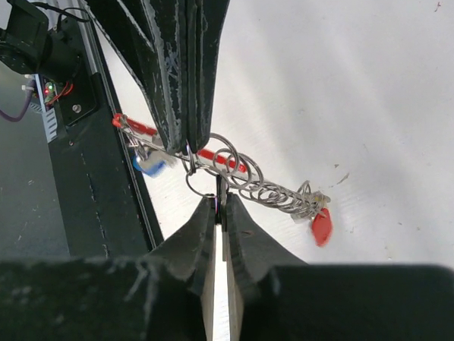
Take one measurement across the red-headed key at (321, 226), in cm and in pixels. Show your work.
Actual size ≈ 3.3 cm
Edge pixels: (318, 213), (326, 243)
Size in the image = √((326 - 318)² + (243 - 213)²) = 31 px
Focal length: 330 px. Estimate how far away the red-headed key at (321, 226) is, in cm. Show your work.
Distance = focal length × actual size / size in the image = 330 × 3.3 / 31 = 35.1 cm
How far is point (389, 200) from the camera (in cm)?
34.1
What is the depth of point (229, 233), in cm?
9.7
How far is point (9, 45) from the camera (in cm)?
43.3
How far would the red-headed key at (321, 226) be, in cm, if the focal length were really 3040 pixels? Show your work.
Distance = focal length × actual size / size in the image = 3040 × 3.3 / 31 = 323.6 cm
